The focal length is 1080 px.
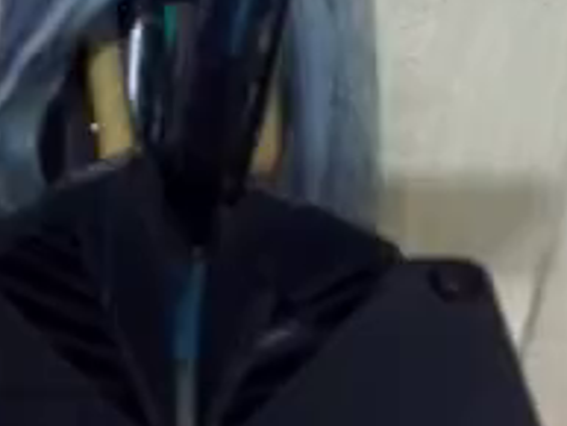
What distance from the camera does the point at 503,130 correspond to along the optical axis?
32.2 cm

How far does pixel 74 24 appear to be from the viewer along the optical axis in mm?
223

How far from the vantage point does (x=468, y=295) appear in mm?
150

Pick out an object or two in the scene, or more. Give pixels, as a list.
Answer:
- pen [233,19]

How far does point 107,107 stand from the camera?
228mm

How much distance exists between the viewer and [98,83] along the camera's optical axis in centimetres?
22.8

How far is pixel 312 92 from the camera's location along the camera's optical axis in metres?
0.225

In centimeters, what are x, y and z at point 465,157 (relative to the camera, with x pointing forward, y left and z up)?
(32.2, -5.3, 1.7)

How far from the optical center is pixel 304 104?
0.735 ft

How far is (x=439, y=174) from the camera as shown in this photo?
32.1cm

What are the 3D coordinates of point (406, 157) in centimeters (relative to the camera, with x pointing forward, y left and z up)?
(32.0, -3.6, 1.7)
